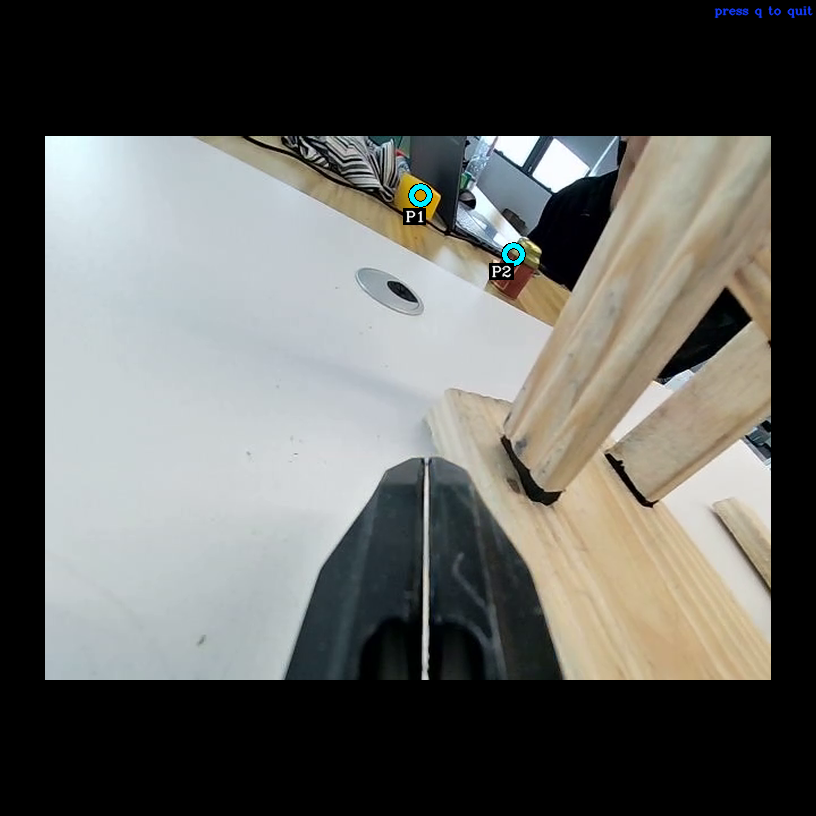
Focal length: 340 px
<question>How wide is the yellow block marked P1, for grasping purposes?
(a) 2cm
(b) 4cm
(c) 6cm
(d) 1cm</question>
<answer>c</answer>
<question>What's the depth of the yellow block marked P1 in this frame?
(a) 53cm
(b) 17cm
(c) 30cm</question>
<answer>a</answer>
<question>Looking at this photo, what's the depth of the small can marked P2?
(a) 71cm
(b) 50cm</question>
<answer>b</answer>
